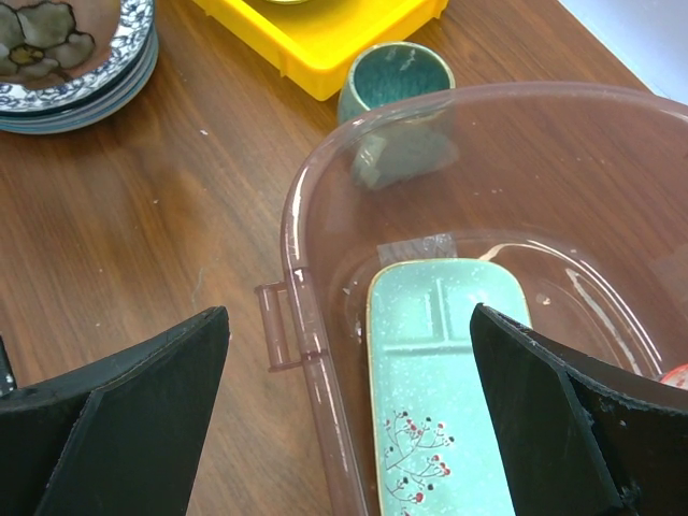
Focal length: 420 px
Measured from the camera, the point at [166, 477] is 99 millimeters away.
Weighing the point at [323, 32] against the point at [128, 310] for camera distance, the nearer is the point at [128, 310].
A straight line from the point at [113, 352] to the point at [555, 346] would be 349 millimeters long.
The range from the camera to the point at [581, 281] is 389 millimeters.
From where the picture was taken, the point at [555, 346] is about 103 millimeters away.
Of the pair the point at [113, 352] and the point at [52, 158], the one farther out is the point at [52, 158].
